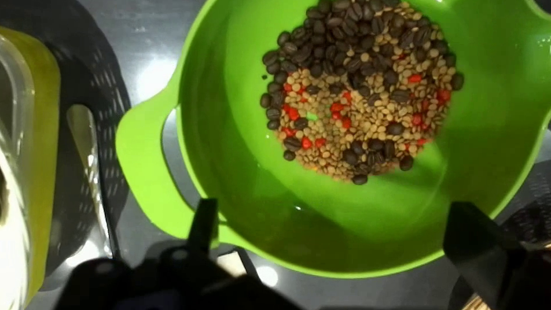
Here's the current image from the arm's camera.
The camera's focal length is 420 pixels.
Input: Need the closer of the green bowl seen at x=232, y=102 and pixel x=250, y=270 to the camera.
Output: green bowl seen at x=232, y=102
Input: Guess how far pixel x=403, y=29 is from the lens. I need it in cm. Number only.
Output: 26.3
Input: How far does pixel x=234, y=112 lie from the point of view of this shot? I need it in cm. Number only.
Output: 28.7
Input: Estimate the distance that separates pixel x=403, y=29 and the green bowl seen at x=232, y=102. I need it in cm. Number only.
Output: 11.5
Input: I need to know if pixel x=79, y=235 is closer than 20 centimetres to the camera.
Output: nope
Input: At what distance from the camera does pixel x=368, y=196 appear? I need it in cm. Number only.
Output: 29.9
